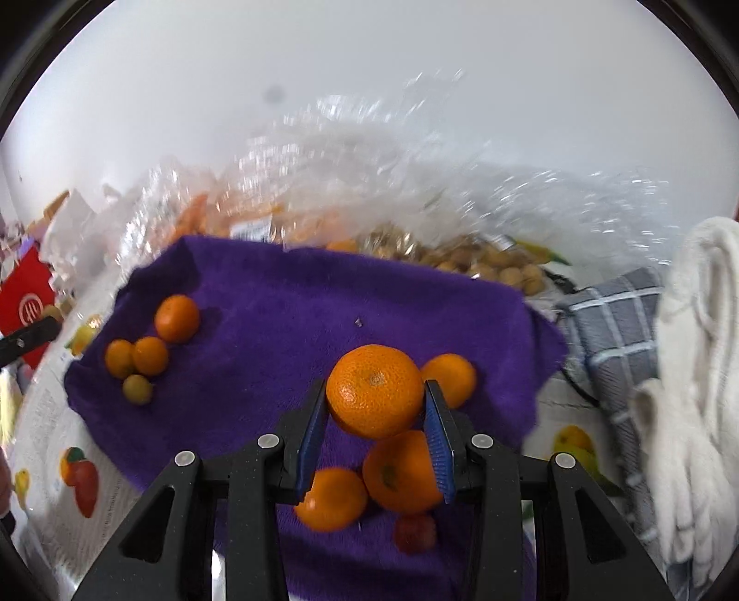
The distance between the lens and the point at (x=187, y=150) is 30 centimeters.
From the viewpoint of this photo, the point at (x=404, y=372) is 11 centimeters away.
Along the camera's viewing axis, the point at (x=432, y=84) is 15 centimeters out.
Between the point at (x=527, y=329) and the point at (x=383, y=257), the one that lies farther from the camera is the point at (x=383, y=257).
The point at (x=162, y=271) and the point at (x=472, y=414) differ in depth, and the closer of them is the point at (x=472, y=414).
